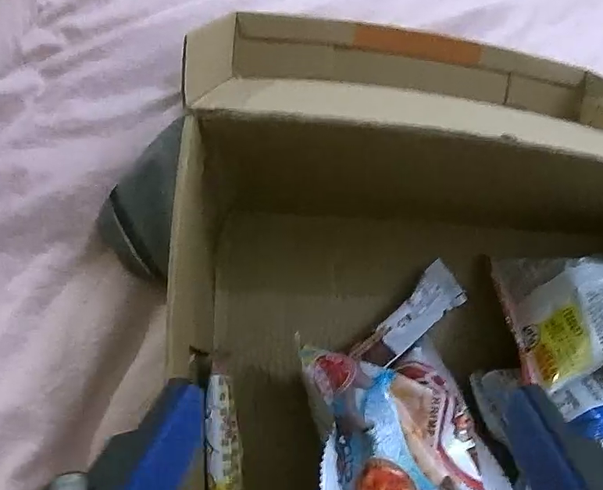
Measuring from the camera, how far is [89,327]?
0.264 metres

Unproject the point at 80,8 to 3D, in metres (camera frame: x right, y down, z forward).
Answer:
(-0.201, -0.210, 0.360)

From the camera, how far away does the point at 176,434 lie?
97 millimetres

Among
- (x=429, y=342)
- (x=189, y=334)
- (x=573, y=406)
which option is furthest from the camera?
(x=429, y=342)

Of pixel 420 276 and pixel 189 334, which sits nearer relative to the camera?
pixel 189 334

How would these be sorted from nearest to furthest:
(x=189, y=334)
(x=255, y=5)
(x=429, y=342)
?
(x=189, y=334)
(x=429, y=342)
(x=255, y=5)

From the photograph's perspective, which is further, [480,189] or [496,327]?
[496,327]

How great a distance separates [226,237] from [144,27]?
0.826ft

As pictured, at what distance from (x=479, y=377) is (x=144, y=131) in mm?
289

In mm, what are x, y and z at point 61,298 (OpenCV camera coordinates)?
(-150, 32, 272)

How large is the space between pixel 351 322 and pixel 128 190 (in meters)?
0.162

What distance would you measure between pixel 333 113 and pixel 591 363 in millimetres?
163

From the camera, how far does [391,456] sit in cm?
17.1

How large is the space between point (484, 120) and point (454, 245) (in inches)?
3.61

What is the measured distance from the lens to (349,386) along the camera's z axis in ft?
0.644

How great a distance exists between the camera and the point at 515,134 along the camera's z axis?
18.0 centimetres

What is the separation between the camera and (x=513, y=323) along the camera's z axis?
0.232 meters

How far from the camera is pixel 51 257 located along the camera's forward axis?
0.944ft

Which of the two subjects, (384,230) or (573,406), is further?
(384,230)

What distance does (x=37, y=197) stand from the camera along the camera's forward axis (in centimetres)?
30.3

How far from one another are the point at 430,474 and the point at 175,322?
0.111 m

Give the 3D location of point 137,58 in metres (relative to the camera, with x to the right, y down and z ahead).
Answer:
(-0.143, -0.159, 0.376)

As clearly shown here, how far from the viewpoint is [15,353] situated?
0.247 m
